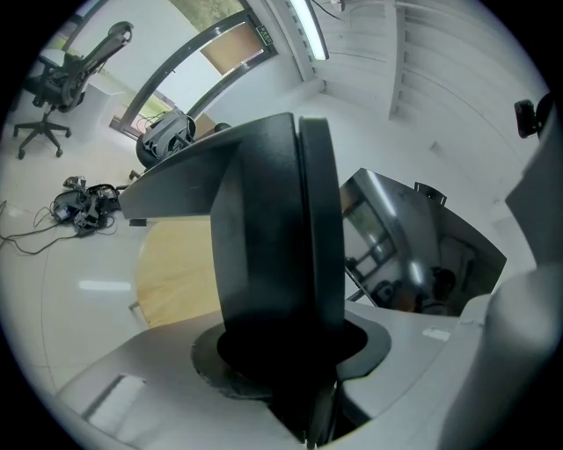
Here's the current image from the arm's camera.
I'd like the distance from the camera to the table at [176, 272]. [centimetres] about 24.3 centimetres
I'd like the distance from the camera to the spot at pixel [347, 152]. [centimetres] about 122.4 centimetres
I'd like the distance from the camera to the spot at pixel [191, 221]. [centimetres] about 39.8 centimetres
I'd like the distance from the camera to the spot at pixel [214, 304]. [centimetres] about 26.8 centimetres
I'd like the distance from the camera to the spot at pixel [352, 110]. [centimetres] about 131.0 centimetres
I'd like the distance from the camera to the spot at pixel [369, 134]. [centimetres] about 117.0 centimetres
